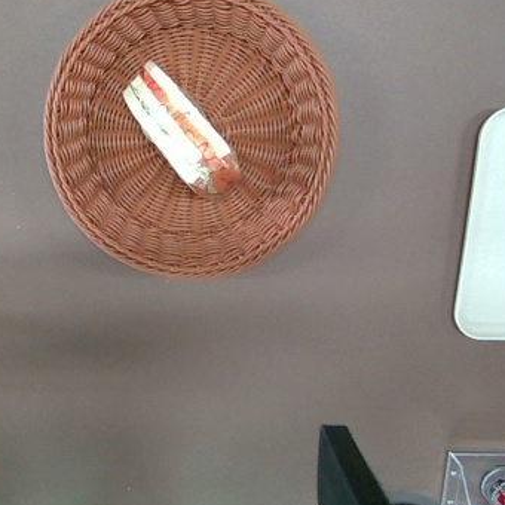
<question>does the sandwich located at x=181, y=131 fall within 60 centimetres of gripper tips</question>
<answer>yes</answer>
